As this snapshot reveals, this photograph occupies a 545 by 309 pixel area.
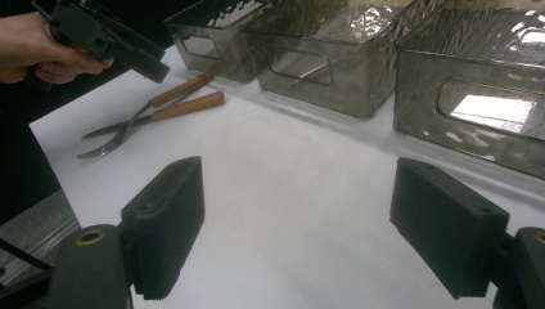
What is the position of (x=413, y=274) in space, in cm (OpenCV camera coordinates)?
(8.2, 7.0, 16.1)

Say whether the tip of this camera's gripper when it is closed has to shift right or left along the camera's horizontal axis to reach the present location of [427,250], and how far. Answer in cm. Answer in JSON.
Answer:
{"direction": "right", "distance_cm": 3.7}

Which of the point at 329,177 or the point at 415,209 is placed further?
the point at 329,177

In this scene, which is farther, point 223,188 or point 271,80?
point 271,80

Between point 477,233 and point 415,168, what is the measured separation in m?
0.027

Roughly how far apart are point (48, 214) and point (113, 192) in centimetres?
134.1

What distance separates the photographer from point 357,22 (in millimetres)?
417

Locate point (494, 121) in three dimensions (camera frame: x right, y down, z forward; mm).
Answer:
(146, -22, 182)

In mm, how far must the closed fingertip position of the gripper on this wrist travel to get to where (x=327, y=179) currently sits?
119

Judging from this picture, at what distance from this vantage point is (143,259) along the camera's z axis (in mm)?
68

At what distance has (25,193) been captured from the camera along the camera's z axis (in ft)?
3.841

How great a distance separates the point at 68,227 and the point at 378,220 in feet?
4.636

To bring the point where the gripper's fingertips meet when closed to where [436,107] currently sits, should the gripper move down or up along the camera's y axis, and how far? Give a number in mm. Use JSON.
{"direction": "up", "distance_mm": 40}

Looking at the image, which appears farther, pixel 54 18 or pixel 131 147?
pixel 131 147

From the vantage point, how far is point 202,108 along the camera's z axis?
351mm

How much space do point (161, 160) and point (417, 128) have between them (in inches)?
9.76

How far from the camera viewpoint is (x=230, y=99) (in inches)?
13.86

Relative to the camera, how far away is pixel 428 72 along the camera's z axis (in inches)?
7.31

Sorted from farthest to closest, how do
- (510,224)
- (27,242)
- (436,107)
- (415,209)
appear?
(27,242) > (436,107) > (510,224) > (415,209)

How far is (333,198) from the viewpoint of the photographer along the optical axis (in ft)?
0.692

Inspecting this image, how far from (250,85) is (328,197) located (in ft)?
0.684

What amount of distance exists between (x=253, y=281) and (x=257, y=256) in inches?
0.65

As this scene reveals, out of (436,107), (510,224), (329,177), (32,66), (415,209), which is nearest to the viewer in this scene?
(415,209)

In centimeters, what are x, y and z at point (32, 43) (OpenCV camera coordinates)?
(-23.8, -11.1, 27.6)

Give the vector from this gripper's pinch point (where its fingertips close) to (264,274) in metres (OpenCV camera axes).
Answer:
(-0.014, 0.072, 0.070)

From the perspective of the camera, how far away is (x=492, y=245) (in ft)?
0.213

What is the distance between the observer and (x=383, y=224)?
0.187 meters
